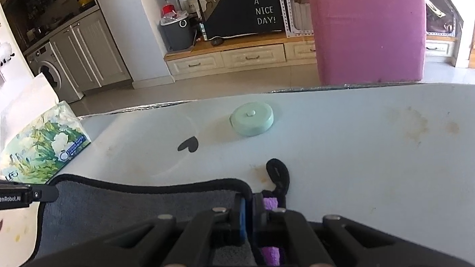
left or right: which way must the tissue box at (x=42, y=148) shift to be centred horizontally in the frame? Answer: right
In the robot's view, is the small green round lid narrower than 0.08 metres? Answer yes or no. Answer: yes
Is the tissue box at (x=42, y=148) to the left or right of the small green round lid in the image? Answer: left
